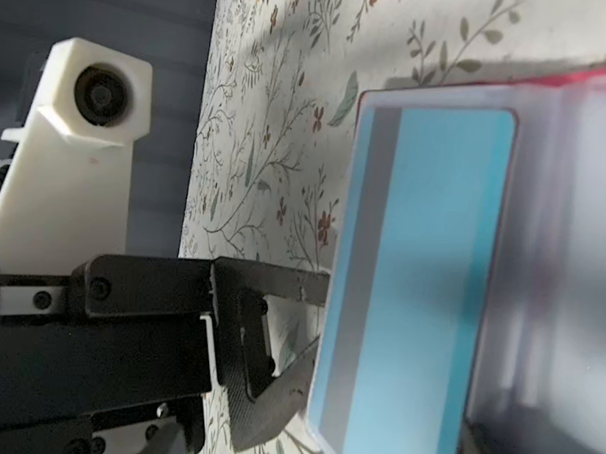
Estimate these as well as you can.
the spot at (462, 67) distance to camera: 127 millimeters
camera depth of the spot at (463, 113): 103 millimeters
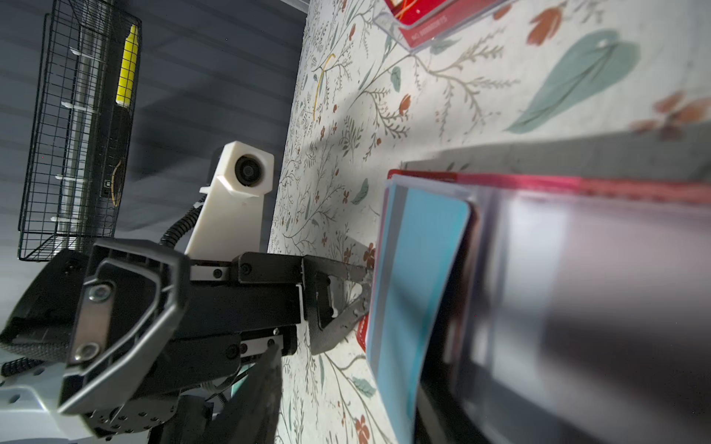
the spot at (276, 235) distance to camera: 516 millimeters
camera depth of the spot at (198, 257): 161 millimeters
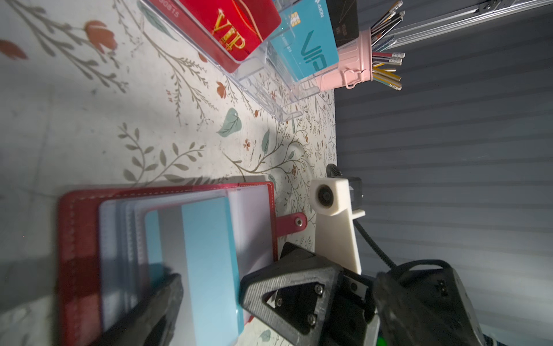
the spot at (387, 319) distance to camera: 83 millimeters
camera depth of the spot at (221, 50): 142 millimeters
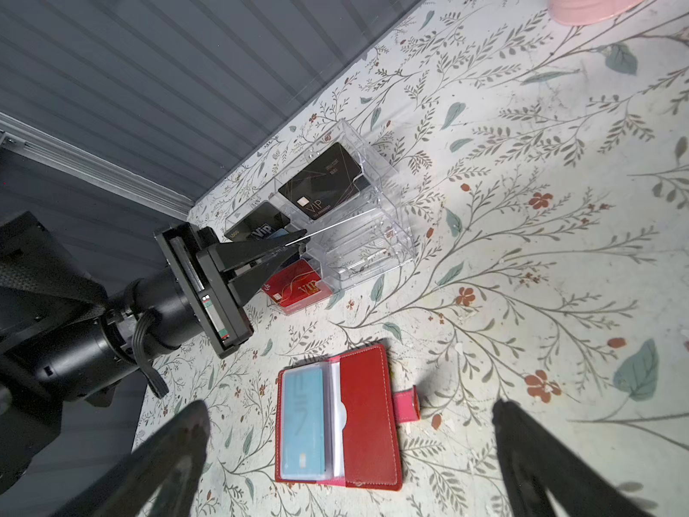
the spot at (254, 47) distance to camera: 486 millimeters
camera depth of the spot at (101, 379): 213 millimeters
